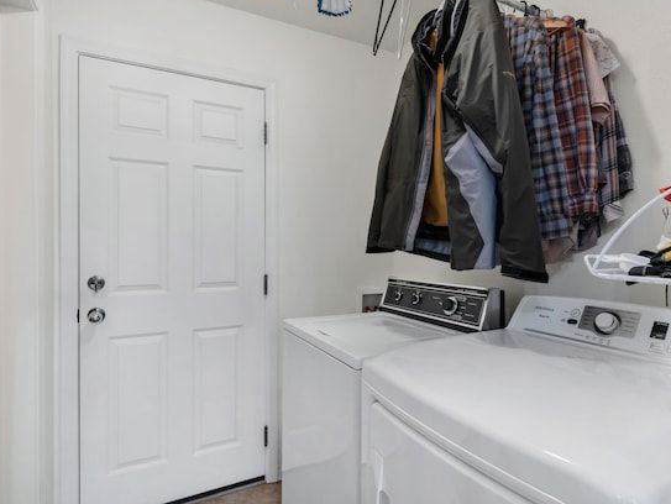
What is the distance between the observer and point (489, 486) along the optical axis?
66 cm

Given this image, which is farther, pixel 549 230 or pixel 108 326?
pixel 108 326

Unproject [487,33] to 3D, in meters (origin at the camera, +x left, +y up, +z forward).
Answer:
(-0.46, 0.66, 1.17)

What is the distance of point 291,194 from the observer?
213 centimetres

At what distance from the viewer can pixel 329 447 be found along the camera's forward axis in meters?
1.26

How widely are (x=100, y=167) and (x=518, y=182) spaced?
1.70m

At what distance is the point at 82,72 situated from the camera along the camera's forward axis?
5.63 ft

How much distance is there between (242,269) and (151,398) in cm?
73

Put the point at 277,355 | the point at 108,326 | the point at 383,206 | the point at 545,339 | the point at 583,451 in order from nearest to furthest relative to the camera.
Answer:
the point at 583,451, the point at 545,339, the point at 383,206, the point at 108,326, the point at 277,355

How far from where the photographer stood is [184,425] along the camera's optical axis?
1911 mm

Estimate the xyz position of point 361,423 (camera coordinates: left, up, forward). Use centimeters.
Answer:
(-7, -47, 107)

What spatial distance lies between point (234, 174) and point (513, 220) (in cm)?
141

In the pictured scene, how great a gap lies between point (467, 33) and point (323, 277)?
4.61 ft

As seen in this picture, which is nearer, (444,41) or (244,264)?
(444,41)

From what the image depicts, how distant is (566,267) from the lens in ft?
4.96

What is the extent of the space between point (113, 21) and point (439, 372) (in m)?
2.00

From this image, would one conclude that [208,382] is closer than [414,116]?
No

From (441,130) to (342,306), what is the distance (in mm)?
1288

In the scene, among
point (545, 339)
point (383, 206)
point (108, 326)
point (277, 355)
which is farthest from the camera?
point (277, 355)

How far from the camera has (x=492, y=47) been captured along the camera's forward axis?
1144 mm

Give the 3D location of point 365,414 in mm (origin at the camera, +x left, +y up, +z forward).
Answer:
(-80, -434, 1042)

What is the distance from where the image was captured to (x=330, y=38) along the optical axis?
2234mm

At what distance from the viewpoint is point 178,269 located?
74.6 inches
